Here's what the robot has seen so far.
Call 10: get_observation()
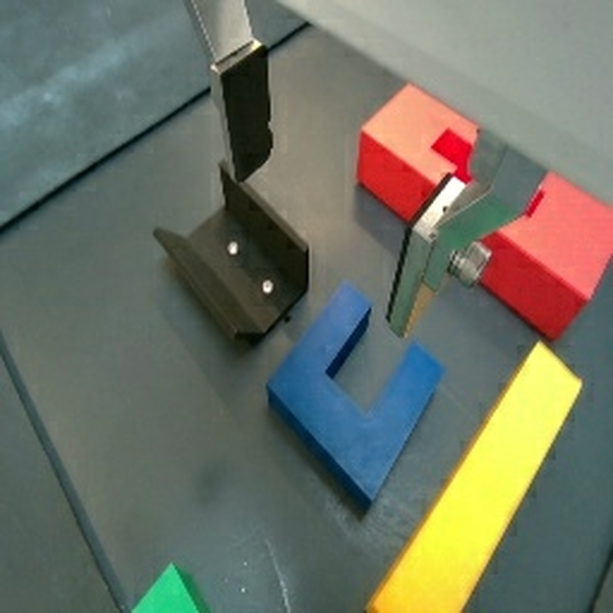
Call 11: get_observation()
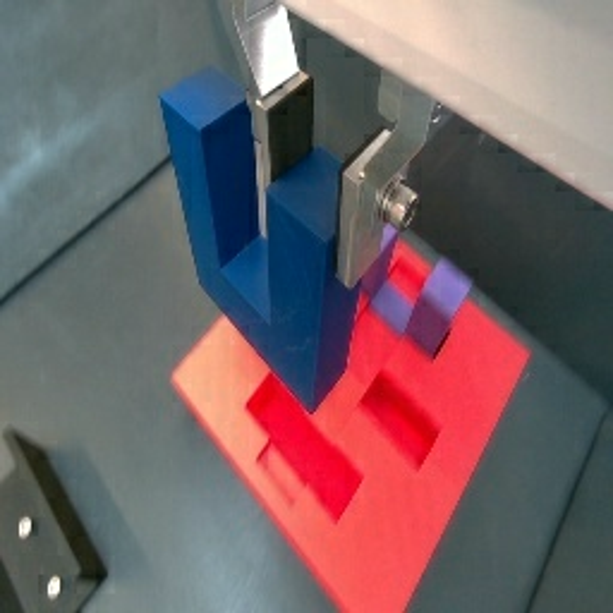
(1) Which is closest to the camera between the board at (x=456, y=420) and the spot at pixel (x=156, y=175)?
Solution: the board at (x=456, y=420)
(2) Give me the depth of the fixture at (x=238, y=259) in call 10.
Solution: roughly 366 mm
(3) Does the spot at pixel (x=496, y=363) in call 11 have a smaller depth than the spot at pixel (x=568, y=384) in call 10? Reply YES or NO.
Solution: NO
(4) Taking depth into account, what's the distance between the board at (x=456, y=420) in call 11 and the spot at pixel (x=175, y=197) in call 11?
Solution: roughly 377 mm
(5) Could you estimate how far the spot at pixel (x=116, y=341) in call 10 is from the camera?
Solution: roughly 336 mm
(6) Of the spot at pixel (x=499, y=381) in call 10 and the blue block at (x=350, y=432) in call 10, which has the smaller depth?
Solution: the blue block at (x=350, y=432) in call 10
